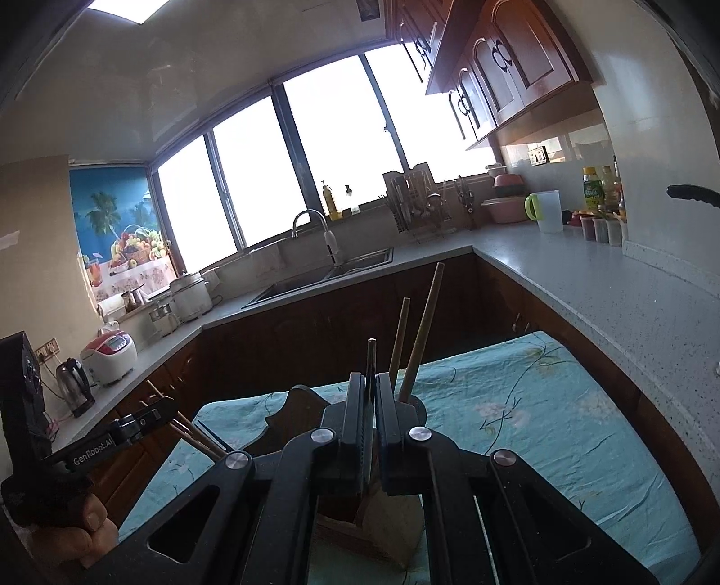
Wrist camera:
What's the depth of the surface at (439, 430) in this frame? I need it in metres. 0.337 metres
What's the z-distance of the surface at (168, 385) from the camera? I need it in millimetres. 1010 millimetres
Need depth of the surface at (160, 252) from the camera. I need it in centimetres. 180.7 centimetres
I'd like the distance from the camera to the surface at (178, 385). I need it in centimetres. 107.1 centimetres
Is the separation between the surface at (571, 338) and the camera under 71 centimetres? Yes
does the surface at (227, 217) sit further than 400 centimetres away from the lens No
